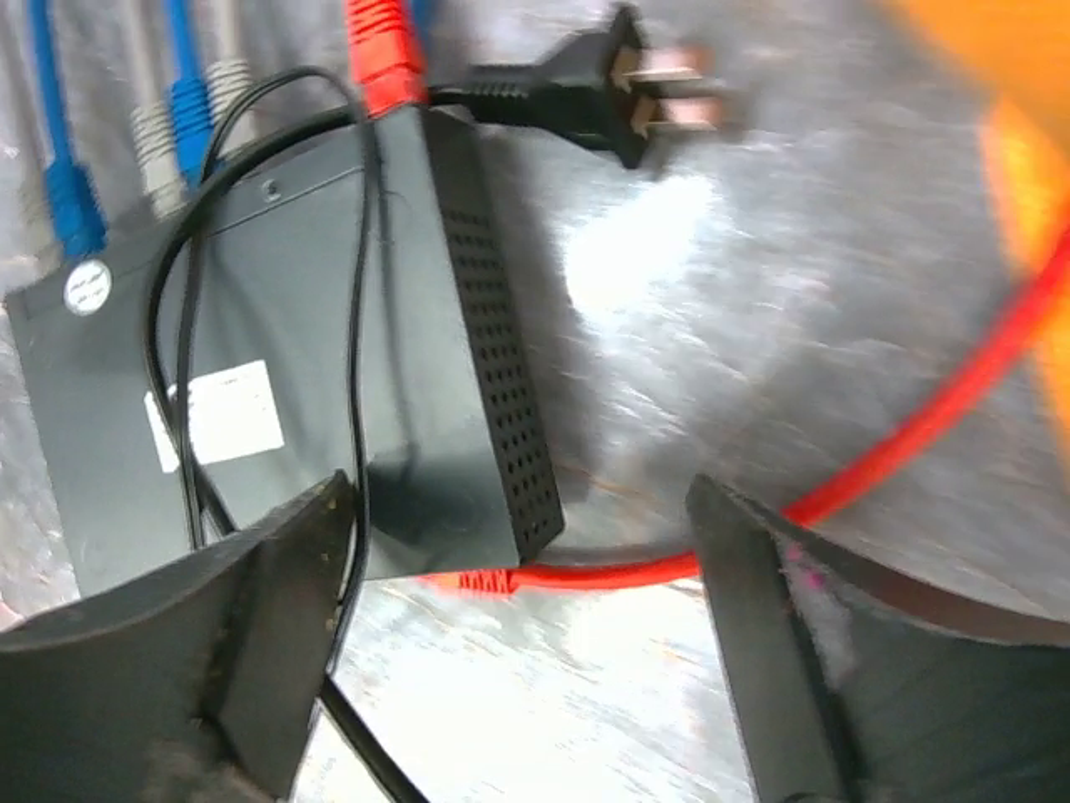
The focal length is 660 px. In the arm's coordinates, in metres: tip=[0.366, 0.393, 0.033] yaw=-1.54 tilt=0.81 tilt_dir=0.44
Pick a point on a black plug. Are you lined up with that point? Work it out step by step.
Black plug: pixel (580, 92)
Where the gripper would land if lowered vertically: (523, 494)
Offset right in the image ~ 0.015 m
Offset up in the image ~ 0.085 m
Image right, in the arm's axes = (cos(yaw), sin(yaw)) = (cos(-1.54), sin(-1.54)) = (0.031, -1.000)
Image up, in the arm's axes = (-sin(yaw), cos(yaw)) = (1.000, 0.031)
Move = offset right * image right + offset up * image up = 0.015 * (0.031, -1.000) + 0.085 * (1.000, 0.031) = (0.085, -0.012) m
Target = tip + move = (0.366, 0.393) + (0.085, -0.012) = (0.451, 0.381) m
Distance to move = sqrt(0.085**2 + (-0.012)**2) = 0.086 m
Lined up (within 0.02 m)? 0.086 >= 0.02, so no
